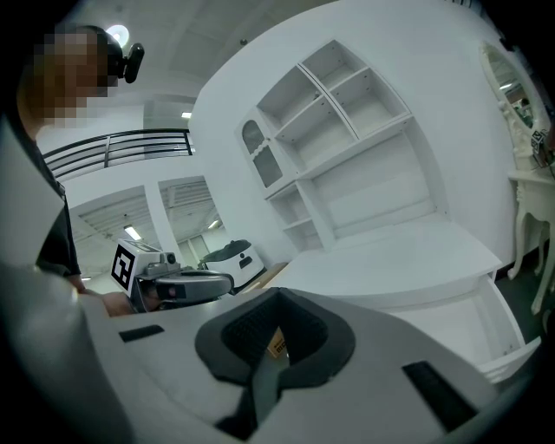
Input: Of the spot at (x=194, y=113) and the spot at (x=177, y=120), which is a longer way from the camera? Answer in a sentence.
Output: Of the spot at (x=194, y=113) and the spot at (x=177, y=120), the more remote from the camera is the spot at (x=177, y=120).
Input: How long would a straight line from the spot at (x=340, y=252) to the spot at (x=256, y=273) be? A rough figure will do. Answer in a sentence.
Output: The spot at (x=340, y=252) and the spot at (x=256, y=273) are 3 ft apart.
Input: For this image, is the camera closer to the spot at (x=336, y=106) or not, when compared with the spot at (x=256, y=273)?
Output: yes
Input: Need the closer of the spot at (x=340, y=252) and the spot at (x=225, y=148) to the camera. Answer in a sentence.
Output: Comparing the spot at (x=340, y=252) and the spot at (x=225, y=148), the smaller distance from the camera belongs to the spot at (x=340, y=252).
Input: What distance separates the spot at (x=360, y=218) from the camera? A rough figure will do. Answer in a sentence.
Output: Along the camera's viewing axis, the spot at (x=360, y=218) is 3 ft out.
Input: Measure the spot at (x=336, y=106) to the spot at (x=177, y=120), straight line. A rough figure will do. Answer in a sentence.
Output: The distance separating the spot at (x=336, y=106) and the spot at (x=177, y=120) is roughly 15 ft.
